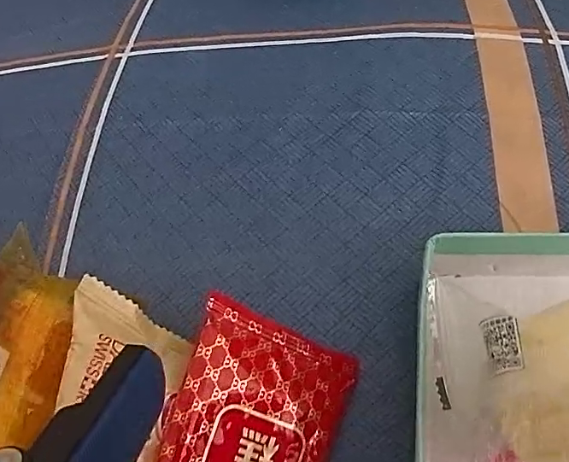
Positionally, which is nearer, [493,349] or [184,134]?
[493,349]

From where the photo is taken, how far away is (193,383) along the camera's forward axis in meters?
0.160

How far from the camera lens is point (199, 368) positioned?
16.2 cm

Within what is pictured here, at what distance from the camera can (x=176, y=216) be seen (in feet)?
0.739

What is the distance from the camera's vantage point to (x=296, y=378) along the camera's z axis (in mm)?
174

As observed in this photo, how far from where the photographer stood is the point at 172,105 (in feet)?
0.838

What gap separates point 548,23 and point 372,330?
20.0 cm

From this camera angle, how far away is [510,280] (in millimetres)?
187

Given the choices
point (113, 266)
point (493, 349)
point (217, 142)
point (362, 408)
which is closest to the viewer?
point (493, 349)

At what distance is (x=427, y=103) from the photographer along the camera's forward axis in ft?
0.770

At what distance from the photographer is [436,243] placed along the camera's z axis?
17.4cm

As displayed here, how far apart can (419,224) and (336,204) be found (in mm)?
35

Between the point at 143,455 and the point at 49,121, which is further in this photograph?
the point at 49,121

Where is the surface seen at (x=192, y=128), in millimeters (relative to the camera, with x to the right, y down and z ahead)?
(-45, -48, 247)

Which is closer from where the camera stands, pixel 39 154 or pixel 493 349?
pixel 493 349

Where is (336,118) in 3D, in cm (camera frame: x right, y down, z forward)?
(2.3, -5.2, 23.8)

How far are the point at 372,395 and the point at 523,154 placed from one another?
0.413 ft

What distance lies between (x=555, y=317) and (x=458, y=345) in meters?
0.035

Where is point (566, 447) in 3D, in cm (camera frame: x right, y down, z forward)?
(7.9, 6.5, 12.8)

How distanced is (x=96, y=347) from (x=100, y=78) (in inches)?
6.78

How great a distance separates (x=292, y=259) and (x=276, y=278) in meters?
0.010

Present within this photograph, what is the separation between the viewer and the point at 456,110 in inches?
9.11

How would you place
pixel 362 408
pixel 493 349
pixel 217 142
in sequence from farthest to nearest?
pixel 217 142
pixel 362 408
pixel 493 349
